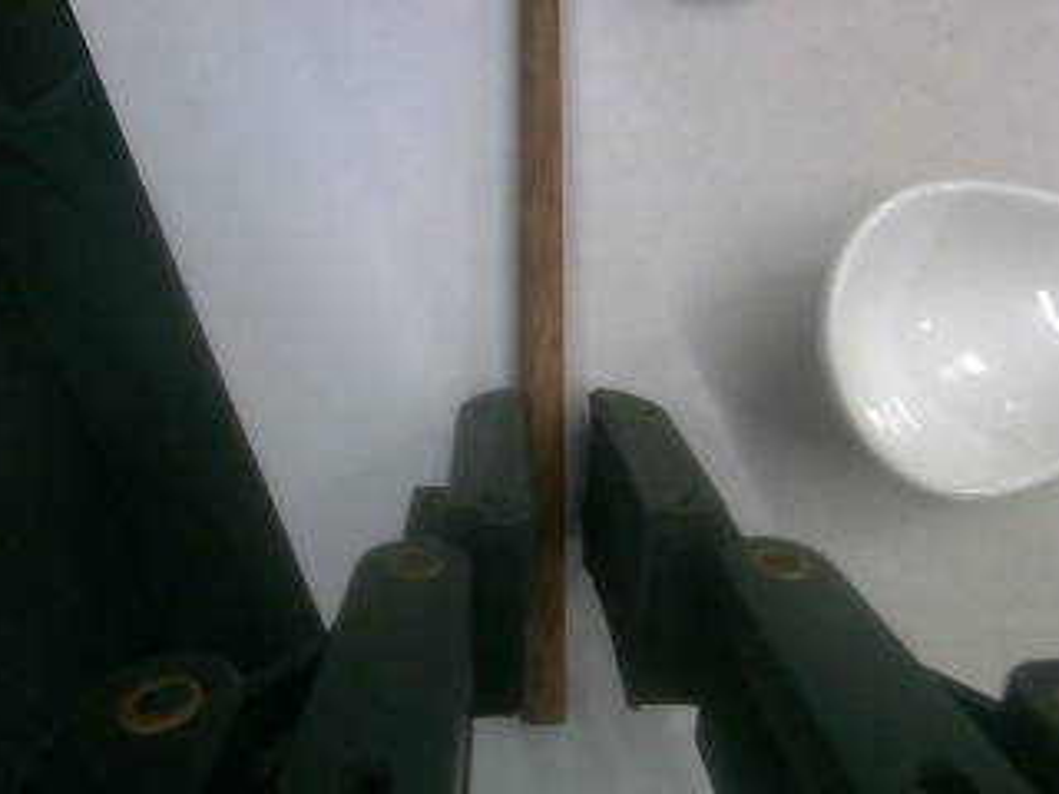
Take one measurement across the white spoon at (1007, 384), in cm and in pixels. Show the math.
Actual size ≈ 4.1 cm
Endpoints: (1007, 186), (1007, 491)
Apparent size = 491 - 186 = 305 px
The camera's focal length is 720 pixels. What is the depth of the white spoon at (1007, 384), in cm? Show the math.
Depth = focal length · actual size / apparent size = 720 · 4.1 / 305 = 9.7 cm
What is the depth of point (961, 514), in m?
0.110
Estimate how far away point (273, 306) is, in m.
0.115
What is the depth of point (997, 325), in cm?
9.8
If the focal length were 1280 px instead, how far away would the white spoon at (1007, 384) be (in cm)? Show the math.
Depth = focal length · actual size / apparent size = 1280 · 4.1 / 305 = 17.2 cm
